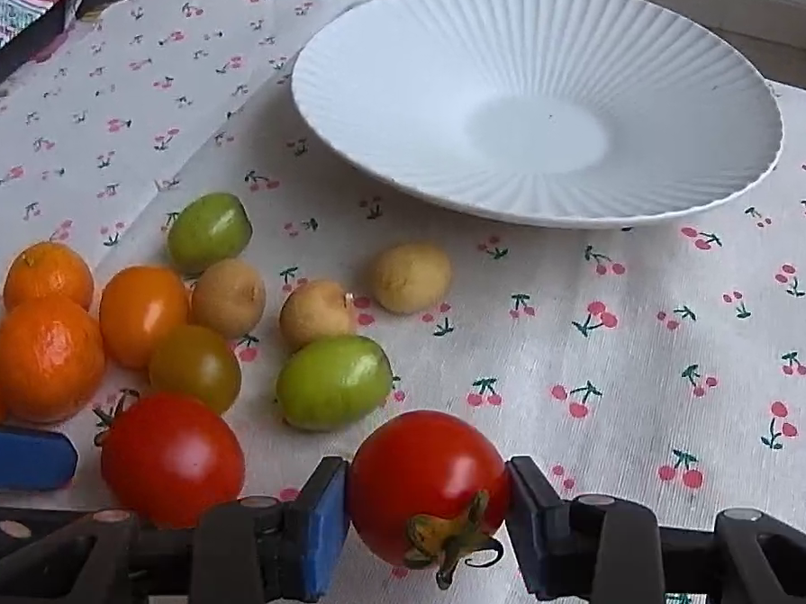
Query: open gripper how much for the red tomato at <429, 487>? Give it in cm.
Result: 3.3 cm
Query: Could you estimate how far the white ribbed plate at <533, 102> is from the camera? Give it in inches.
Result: 12.4 in
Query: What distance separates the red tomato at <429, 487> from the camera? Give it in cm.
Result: 12.9 cm
